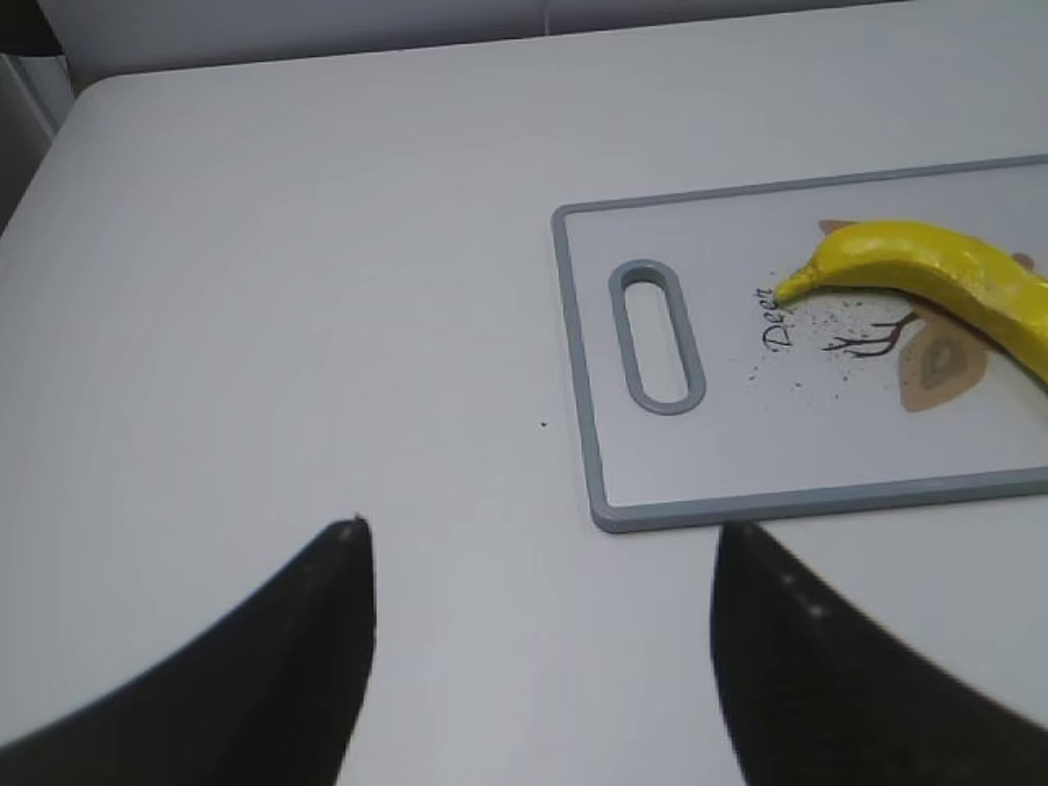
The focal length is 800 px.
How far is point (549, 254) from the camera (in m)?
0.47
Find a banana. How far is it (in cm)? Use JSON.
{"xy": [934, 262], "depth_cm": 39.7}
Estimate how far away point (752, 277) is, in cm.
43.6
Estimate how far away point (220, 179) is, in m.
0.53
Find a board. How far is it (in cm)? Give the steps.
Location: (791, 424)
Edge pixels: (572, 372), (971, 331)
Apparent size = √((971 − 572)² + (372 − 331)²) = 401 px
Physical size ≈ 19.9 cm
Depth = focal length × physical size ÷ apparent size = 800 × 19.9 ÷ 401 = 39.7 cm
